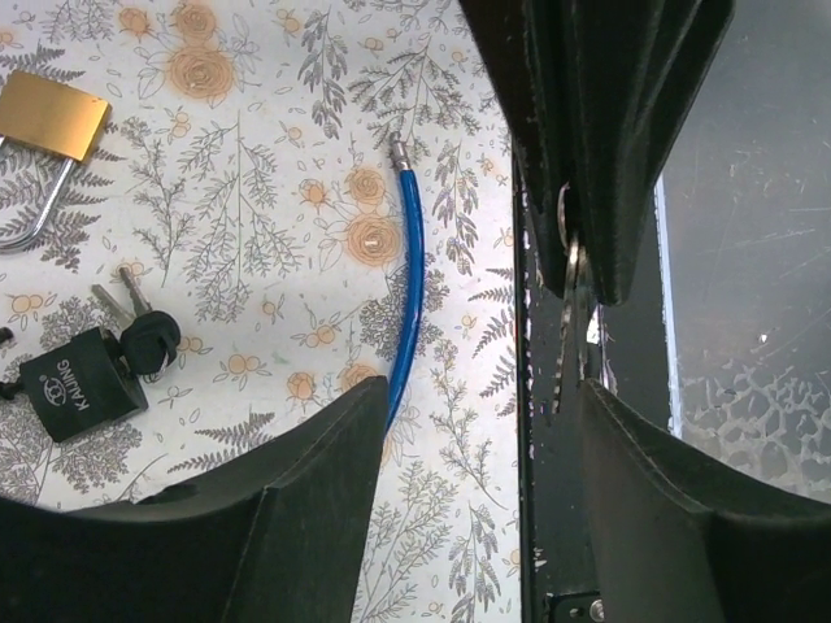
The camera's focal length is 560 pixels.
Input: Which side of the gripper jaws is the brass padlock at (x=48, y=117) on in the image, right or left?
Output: Left
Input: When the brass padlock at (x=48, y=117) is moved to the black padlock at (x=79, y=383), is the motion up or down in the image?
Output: Down
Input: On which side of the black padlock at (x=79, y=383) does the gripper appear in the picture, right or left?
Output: Right
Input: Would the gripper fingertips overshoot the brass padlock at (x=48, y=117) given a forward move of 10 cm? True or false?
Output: False
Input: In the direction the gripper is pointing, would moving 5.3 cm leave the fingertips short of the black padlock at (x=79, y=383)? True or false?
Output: True
